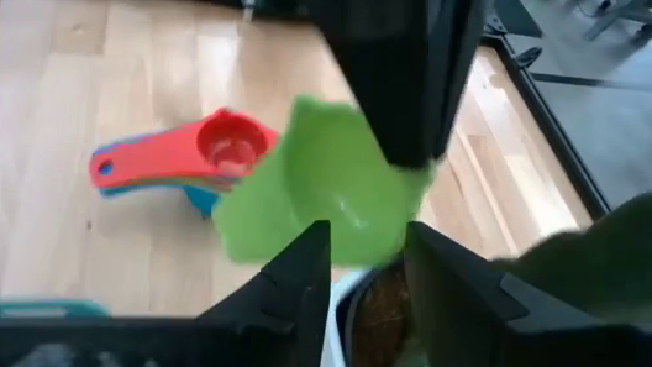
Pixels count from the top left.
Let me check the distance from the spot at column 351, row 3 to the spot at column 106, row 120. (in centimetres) 34.3
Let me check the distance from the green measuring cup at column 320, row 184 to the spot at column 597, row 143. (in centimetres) 264.4
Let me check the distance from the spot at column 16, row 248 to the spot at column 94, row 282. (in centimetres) 6.0
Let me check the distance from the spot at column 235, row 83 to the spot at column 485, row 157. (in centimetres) 32.5
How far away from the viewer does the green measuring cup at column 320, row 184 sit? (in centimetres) 12.4
